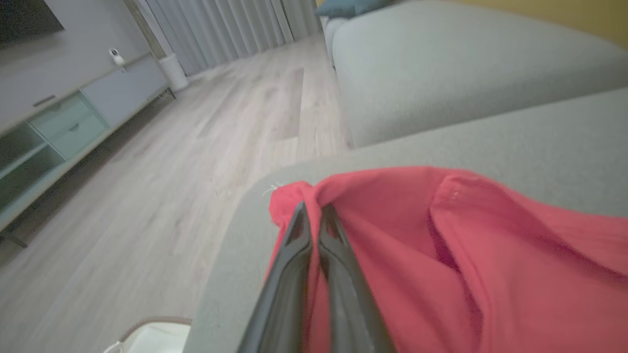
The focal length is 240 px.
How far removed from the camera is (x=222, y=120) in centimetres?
168.3

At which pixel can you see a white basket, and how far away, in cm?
[146,338], 50.9 cm

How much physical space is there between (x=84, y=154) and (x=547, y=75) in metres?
2.27

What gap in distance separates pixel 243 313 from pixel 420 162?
263 millimetres

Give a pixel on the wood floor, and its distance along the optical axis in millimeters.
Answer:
(146,172), 1410 millimeters

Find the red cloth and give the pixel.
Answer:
(441,245)

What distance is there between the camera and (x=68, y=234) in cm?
114.7

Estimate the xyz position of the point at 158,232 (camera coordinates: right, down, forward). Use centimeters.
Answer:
(-63.4, 18.4, 96.7)

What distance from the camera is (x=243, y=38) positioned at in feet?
10.29

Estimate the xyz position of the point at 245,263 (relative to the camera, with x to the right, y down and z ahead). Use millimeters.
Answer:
(-80, 89, 277)

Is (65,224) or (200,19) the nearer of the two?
(65,224)

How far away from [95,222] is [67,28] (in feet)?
6.36

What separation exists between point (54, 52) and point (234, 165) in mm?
1995

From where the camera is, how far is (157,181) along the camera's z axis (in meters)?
1.30

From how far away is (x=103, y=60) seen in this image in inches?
85.34

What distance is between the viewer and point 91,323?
719 mm

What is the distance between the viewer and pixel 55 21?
1.70 meters

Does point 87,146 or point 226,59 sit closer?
point 87,146

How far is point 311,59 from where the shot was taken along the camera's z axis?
7.354 ft

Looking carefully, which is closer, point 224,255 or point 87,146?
point 224,255
